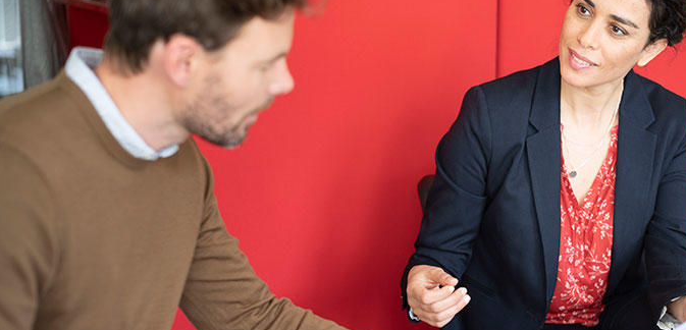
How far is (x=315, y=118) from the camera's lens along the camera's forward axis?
2365 millimetres

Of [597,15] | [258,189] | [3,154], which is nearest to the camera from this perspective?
[3,154]

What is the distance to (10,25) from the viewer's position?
8.88ft

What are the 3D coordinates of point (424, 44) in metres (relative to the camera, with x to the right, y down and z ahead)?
(0.22, -0.33, 2.42)

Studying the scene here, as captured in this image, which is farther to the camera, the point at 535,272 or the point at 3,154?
the point at 535,272

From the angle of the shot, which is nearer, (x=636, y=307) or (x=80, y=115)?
(x=80, y=115)

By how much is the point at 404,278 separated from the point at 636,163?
592 mm

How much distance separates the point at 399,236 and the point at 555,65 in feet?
2.38

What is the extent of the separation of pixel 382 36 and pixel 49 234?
1337 mm

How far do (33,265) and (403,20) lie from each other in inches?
55.7

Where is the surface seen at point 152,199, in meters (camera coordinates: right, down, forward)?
(-0.30, 0.05, 1.43)

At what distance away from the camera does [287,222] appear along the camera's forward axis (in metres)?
2.41

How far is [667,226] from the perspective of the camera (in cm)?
203

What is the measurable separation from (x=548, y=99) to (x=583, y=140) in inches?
5.2

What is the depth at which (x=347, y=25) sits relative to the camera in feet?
7.69

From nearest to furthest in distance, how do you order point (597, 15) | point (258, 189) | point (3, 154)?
point (3, 154) < point (597, 15) < point (258, 189)

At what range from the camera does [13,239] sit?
1.17m

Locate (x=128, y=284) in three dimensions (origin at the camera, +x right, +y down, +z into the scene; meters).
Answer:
(-0.33, 0.18, 1.40)

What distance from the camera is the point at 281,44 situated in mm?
1319

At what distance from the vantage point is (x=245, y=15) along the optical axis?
125 centimetres

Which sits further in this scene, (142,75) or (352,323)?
(352,323)

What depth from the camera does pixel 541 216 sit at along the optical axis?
1.96 metres

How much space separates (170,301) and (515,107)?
0.91m
